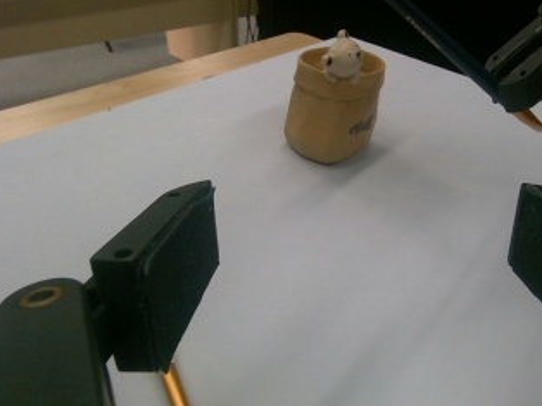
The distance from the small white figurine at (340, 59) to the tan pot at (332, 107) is 4 centimetres.
